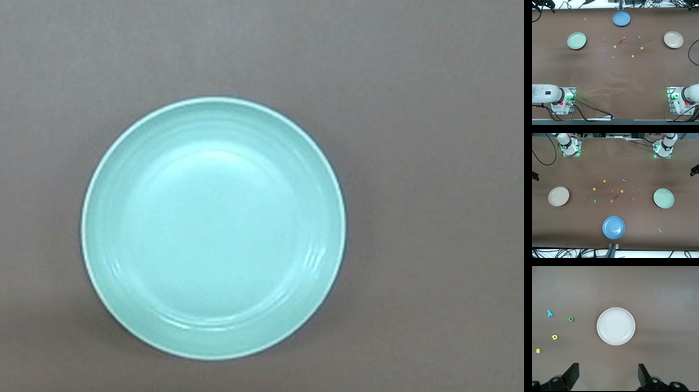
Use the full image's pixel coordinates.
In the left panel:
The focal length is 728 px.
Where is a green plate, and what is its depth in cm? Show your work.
Position in the image: (212, 228)
Endpoints: (81, 228), (346, 228)
Span in pixels = 346 − 81 = 265 px
True span ≈ 19.8 cm
Depth = focal length × true span ÷ span in pixels = 728 × 19.8 ÷ 265 = 54.4 cm
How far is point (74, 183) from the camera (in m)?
0.56
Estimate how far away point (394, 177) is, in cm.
56.2
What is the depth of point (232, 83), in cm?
54.8
